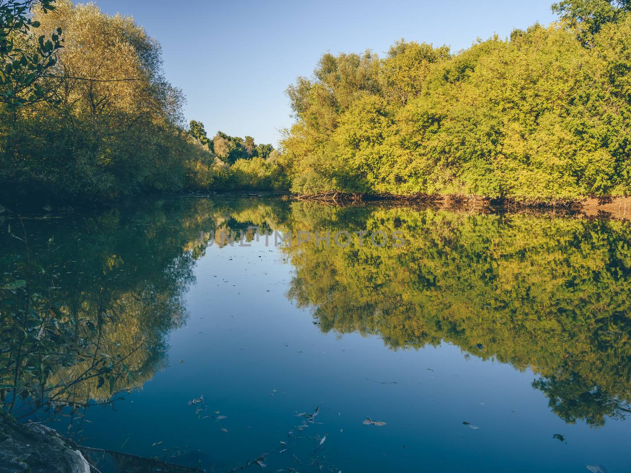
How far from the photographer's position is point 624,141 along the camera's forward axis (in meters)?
27.5

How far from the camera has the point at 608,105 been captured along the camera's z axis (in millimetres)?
28199

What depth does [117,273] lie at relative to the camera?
10.9 meters

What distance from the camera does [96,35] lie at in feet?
96.7

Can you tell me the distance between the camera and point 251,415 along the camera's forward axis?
4654 millimetres

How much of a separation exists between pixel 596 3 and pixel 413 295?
4162cm

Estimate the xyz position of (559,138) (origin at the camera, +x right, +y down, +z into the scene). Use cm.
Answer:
(1738, -697, 2874)

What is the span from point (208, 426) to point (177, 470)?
0.74 meters

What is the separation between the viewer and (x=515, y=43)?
137 ft

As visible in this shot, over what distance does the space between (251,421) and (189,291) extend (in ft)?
19.6

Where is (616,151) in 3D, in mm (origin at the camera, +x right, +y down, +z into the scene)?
(20680, -5841, 27900)

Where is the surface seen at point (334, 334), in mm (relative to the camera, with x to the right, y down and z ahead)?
(352, 1817, 7343)

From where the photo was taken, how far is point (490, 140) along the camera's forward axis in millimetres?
33834

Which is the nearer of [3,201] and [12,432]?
[12,432]

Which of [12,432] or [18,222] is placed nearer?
[12,432]

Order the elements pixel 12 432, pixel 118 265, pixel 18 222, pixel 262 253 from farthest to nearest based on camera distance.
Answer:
pixel 18 222 → pixel 262 253 → pixel 118 265 → pixel 12 432

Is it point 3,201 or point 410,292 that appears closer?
point 410,292

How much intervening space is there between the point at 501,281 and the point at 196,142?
178 feet

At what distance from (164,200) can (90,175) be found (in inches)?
759

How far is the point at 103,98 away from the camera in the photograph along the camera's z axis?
30.7 m

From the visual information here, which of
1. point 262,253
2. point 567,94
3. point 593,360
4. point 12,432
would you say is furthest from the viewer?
point 567,94

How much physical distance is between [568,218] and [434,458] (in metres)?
26.8

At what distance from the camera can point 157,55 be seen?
118 feet
